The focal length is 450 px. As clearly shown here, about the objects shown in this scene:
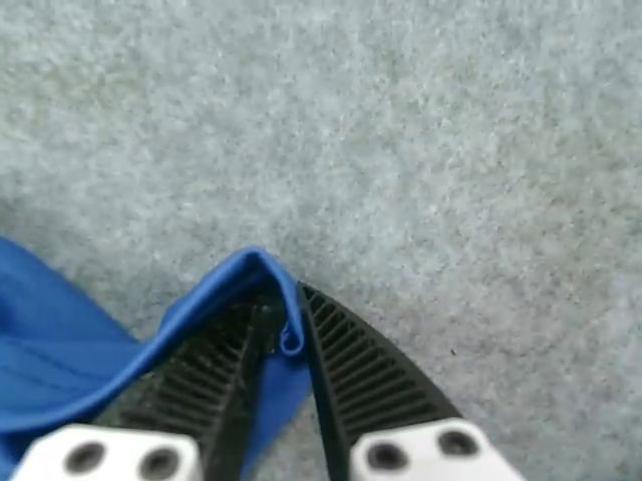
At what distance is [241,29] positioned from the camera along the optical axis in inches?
4.52

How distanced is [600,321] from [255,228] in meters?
0.107

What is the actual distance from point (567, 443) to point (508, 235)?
6.8 cm

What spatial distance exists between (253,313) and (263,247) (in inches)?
0.70

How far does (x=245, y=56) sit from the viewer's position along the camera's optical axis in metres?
0.116

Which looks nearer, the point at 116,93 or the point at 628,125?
the point at 116,93

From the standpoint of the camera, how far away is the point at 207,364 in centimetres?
9.7

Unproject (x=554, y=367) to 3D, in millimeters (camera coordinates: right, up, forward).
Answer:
(71, -39, 137)

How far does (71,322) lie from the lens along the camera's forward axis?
0.109 meters

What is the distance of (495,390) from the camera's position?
0.443 feet

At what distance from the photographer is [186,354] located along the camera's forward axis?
98 mm

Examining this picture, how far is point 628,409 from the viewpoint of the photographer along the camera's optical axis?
14.2 cm

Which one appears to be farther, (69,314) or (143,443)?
(69,314)

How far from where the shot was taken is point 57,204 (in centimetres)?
11.3

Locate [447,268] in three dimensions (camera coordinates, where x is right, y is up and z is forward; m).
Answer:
(0.037, -0.009, 0.129)

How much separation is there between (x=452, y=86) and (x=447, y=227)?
0.126ft

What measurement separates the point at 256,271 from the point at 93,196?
0.044 m

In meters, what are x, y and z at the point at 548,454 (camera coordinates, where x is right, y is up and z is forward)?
(0.071, -0.067, 0.140)

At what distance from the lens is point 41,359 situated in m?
0.108

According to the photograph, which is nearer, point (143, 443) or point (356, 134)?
point (143, 443)

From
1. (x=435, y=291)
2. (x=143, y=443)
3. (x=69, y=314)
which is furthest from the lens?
(x=435, y=291)

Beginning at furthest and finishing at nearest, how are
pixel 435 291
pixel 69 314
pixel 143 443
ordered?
1. pixel 435 291
2. pixel 69 314
3. pixel 143 443

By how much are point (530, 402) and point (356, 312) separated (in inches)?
2.40
